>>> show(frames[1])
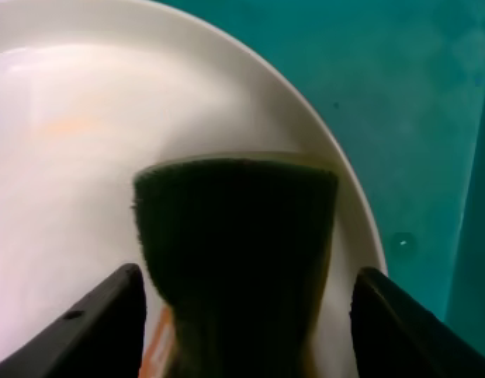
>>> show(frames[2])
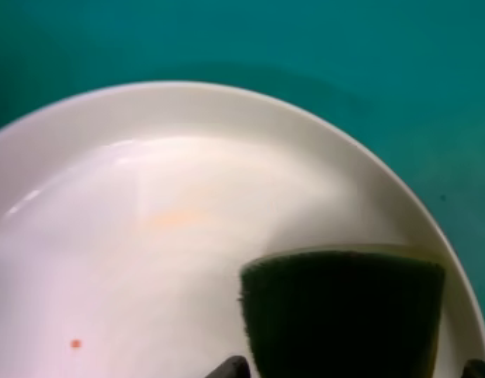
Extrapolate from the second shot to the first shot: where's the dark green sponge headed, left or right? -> left
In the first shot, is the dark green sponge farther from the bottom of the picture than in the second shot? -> yes
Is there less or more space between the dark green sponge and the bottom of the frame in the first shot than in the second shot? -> more
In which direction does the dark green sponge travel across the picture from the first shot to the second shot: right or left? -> right
